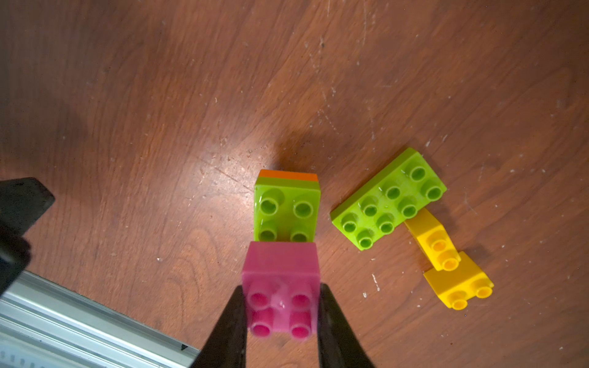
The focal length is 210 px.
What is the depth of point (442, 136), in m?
0.122
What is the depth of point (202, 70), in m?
0.115
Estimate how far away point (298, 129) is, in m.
0.124
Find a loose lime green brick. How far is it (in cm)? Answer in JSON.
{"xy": [387, 199], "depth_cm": 12.4}
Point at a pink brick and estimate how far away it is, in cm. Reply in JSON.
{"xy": [280, 270], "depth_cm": 8.0}
